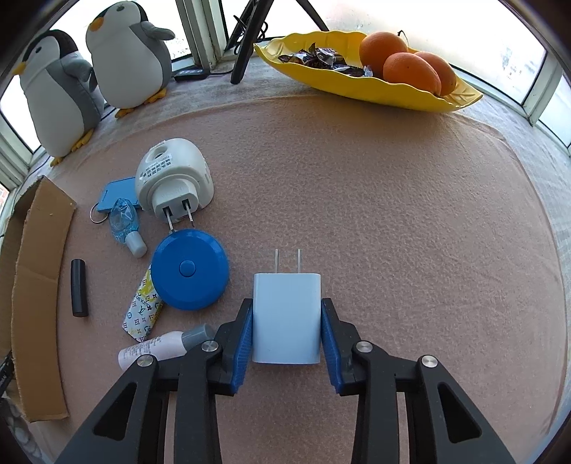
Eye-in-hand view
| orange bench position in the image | Not in view. |
| pixel (x=227, y=371) vs the white rectangular plastic wall charger nearer | Pixel (x=227, y=371). |
| desk pixel | (x=392, y=214) |
| the yellow leaf-shaped dish at (x=364, y=89) distance from viewpoint | 149 mm. |
| round blue plastic tape measure (x, y) | (x=190, y=269) |
